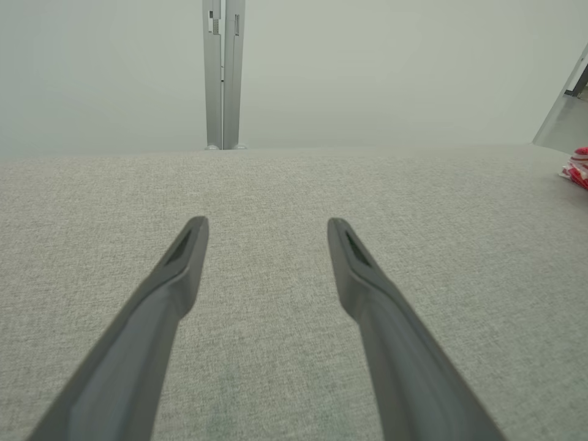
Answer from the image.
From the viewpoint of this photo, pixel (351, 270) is 8.4 centimetres away.
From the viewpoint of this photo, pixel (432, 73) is 73.7 centimetres away.
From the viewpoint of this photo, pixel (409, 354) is 6.4 centimetres away.
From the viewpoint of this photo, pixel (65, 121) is 53.7 centimetres away.
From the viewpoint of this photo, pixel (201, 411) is 13.7 centimetres away.
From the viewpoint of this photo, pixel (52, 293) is 16.5 centimetres away.
